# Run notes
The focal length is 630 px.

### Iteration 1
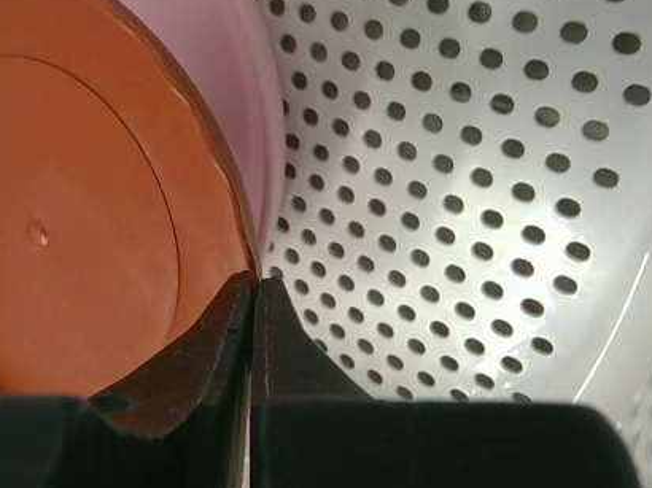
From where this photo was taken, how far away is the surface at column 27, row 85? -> roughly 164 millimetres
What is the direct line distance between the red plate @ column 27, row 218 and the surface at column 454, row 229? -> roughly 129 millimetres
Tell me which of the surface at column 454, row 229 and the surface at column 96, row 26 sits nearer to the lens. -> the surface at column 96, row 26

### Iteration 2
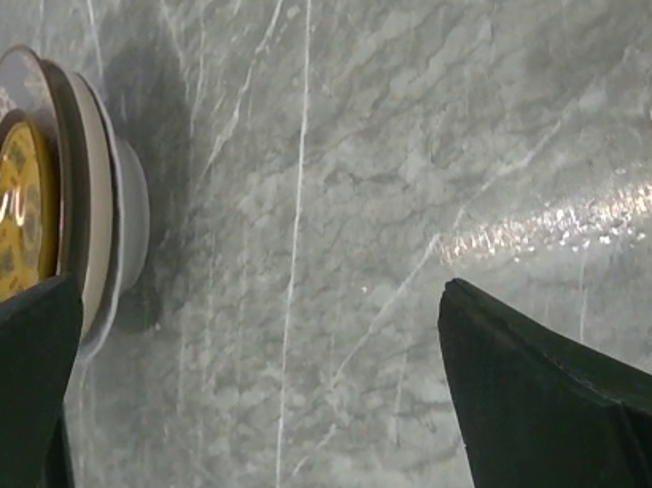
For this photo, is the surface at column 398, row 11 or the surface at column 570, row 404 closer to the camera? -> the surface at column 570, row 404
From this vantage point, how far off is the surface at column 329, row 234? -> roughly 282 millimetres
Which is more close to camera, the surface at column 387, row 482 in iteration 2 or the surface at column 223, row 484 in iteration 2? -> the surface at column 387, row 482 in iteration 2
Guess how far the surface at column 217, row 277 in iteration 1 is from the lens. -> roughly 159 millimetres

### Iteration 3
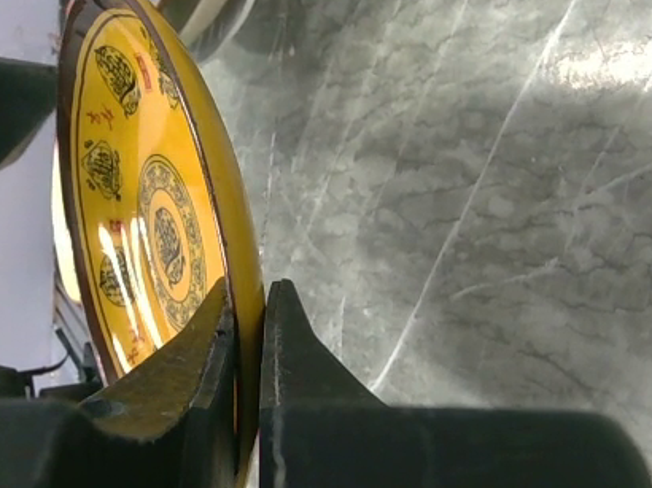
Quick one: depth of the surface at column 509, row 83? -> roughly 203 millimetres

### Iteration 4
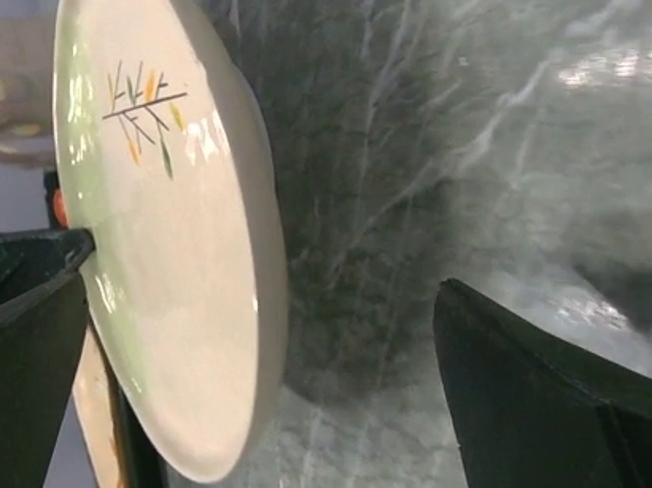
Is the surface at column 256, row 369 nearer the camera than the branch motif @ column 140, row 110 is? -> yes
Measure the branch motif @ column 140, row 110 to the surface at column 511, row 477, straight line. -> roughly 194 millimetres
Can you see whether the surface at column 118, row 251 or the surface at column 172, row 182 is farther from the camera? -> the surface at column 118, row 251
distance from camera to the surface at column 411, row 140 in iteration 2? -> roughly 244 millimetres
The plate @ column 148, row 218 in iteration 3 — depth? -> roughly 199 millimetres
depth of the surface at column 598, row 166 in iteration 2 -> roughly 191 millimetres
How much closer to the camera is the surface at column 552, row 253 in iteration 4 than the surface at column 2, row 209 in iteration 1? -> 30 millimetres
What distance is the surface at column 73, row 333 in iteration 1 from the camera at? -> roughly 192 millimetres
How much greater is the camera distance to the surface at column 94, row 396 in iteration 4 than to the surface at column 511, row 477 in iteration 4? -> roughly 520 millimetres
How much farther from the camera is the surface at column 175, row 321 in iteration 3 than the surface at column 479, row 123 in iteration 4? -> 27 millimetres
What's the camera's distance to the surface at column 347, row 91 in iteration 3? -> roughly 273 millimetres
